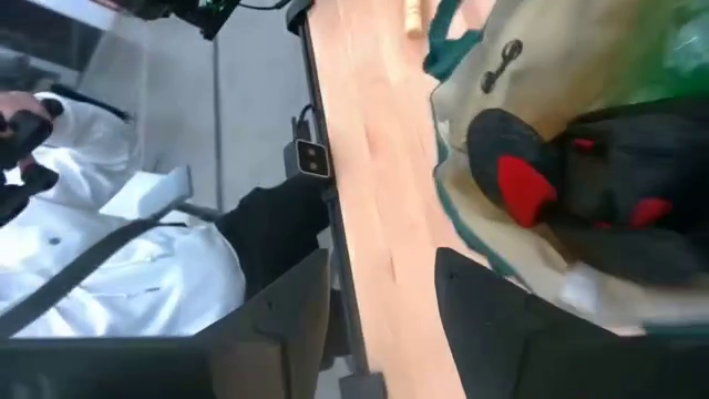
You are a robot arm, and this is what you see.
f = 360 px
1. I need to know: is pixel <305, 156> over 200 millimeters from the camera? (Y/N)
Y
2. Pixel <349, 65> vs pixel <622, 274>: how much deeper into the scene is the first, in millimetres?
310 millimeters
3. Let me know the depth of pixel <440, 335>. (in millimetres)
310 millimeters
